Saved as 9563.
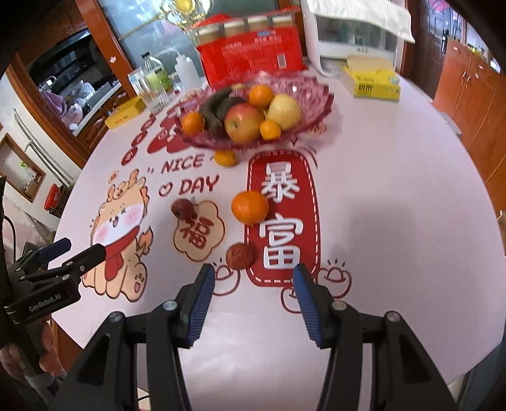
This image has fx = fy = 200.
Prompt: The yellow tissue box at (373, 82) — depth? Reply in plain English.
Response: Around 11.5 in.

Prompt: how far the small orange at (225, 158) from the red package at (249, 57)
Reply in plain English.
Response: Roughly 13.7 in.

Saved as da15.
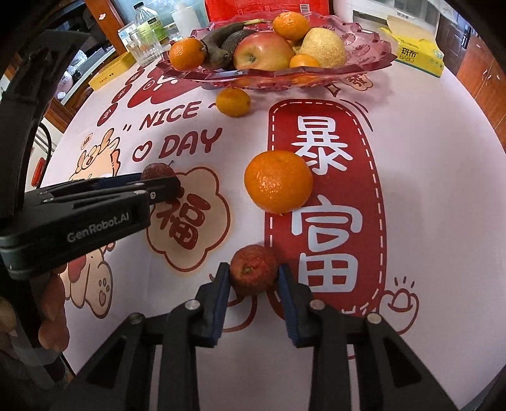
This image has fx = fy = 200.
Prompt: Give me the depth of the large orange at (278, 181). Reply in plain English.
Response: 4.4 in.

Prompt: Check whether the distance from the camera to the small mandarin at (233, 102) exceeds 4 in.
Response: Yes

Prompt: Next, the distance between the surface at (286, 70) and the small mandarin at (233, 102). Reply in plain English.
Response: Somewhere around 3.0 in.

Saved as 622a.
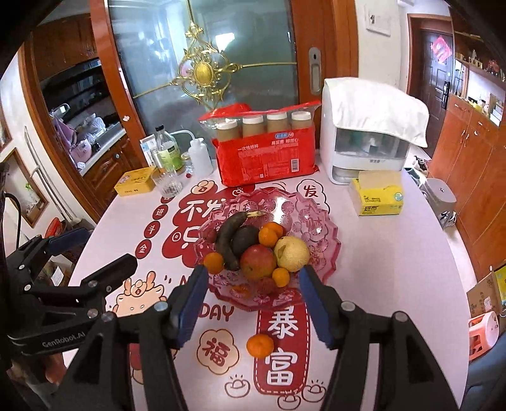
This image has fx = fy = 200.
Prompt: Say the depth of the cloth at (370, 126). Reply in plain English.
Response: Approximately 13.3 in.

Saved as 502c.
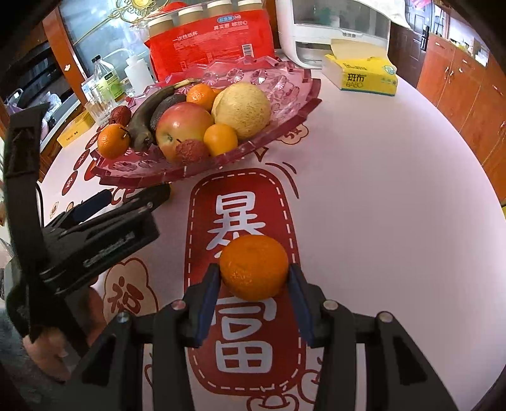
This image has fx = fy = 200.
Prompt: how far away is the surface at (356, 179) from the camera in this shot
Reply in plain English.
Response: Maybe 6.9 in.

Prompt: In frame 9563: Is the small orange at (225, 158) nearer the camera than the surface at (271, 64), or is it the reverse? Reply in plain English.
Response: The small orange at (225, 158) is closest.

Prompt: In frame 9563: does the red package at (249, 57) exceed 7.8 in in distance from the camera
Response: Yes

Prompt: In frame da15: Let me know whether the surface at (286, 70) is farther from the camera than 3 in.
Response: Yes

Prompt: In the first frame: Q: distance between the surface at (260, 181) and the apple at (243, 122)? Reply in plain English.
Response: approx 3.8 in

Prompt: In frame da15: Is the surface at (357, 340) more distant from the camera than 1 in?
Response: Yes

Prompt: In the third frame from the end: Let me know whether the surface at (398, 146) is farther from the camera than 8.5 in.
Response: No

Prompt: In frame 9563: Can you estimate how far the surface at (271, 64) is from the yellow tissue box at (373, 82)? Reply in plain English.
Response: Straight line: 10.8 in.

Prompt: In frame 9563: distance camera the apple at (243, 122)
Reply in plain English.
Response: Approximately 10.7 in.

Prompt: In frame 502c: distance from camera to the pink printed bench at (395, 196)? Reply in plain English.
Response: I'd estimate 6.3 in.

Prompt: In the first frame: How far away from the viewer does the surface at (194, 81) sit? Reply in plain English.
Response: Somewhere near 19.5 in.

